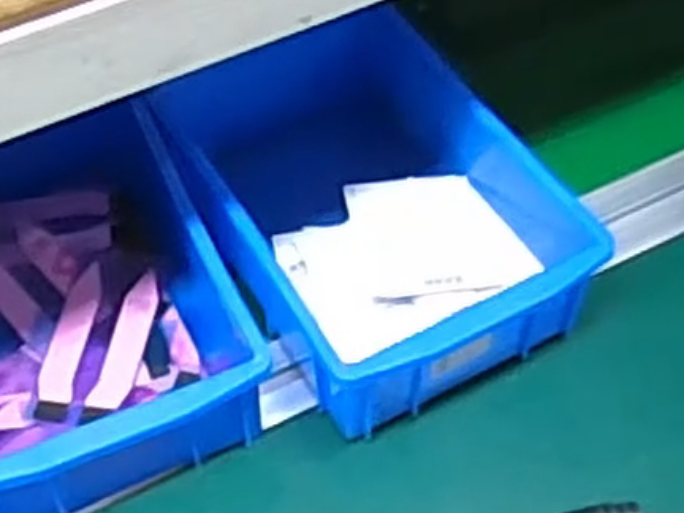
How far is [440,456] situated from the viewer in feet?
1.579

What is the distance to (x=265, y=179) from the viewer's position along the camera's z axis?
58.0cm

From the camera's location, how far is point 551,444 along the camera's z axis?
0.484 metres

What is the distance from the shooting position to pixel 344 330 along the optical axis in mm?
512

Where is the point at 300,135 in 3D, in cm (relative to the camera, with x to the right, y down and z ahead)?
(-2.1, -6.2, 58.1)

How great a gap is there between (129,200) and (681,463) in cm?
27.6

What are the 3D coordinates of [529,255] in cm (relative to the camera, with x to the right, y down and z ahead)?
(8.6, 0.0, 52.1)

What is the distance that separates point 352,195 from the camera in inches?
21.09

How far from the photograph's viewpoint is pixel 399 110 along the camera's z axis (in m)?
0.580

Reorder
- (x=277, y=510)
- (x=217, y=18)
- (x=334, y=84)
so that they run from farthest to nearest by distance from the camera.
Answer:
(x=334, y=84), (x=277, y=510), (x=217, y=18)

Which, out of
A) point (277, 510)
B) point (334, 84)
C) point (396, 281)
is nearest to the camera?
point (277, 510)

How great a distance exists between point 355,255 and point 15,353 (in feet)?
0.521

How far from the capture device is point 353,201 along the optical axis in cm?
53.3

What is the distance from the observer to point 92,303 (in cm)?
51.6

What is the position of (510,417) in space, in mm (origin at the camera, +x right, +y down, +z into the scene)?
(72, 69, 491)

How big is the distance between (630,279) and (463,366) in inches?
4.08

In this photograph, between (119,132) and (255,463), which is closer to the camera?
(255,463)

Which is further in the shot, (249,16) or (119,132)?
(119,132)

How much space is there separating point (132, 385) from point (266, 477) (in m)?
0.072

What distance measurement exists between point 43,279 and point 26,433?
0.262ft

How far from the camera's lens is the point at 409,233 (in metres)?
0.520

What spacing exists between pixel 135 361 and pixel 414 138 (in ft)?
0.603
